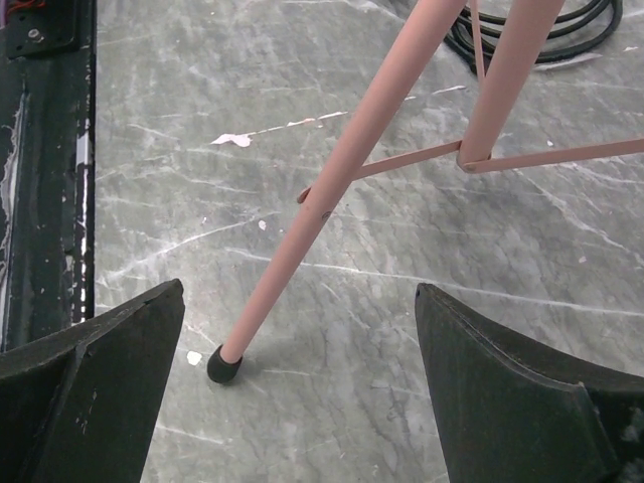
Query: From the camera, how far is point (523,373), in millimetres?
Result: 74
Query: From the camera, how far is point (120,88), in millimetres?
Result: 394
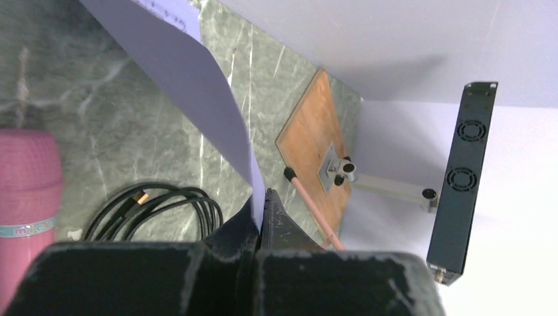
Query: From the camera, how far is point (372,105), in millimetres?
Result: 925
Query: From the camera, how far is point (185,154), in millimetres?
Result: 347
